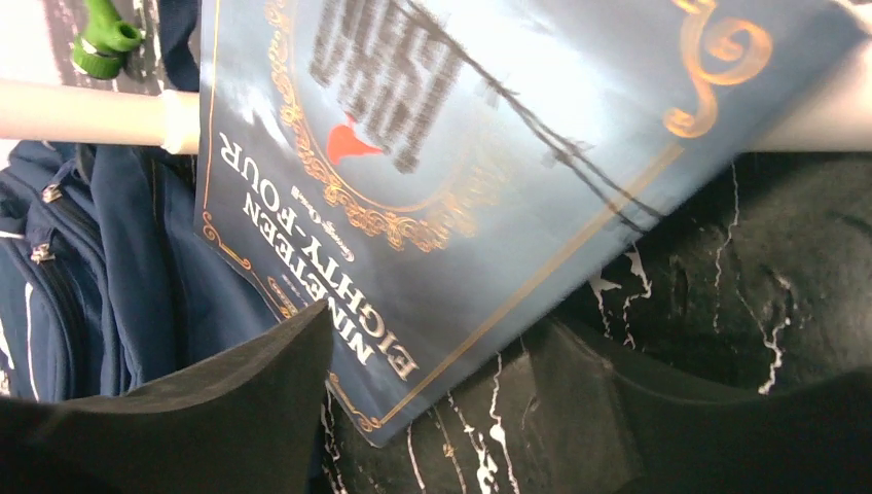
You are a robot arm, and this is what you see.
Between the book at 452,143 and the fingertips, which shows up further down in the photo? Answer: The fingertips.
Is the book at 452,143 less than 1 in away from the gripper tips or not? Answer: No.
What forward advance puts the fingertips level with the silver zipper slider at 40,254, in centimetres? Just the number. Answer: 7.8
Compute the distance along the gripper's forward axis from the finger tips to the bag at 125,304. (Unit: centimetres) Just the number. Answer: 4.0
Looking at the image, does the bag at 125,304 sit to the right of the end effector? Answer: No.
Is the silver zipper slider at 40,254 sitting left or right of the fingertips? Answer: left
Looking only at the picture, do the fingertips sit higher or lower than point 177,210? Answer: Lower.
